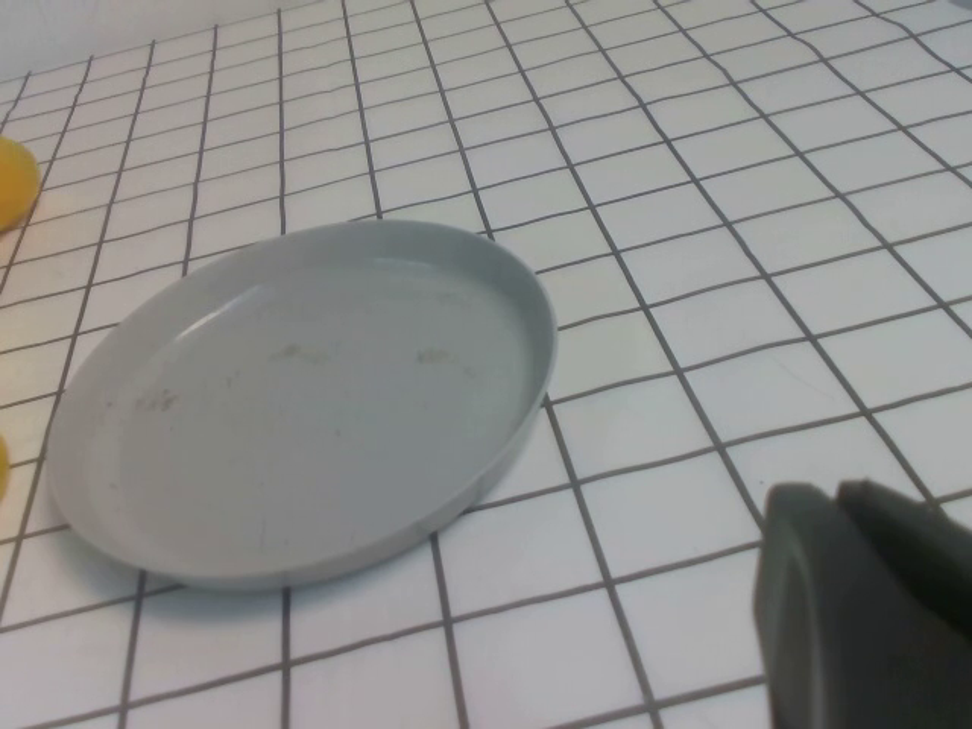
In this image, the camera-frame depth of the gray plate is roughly 14 inches.
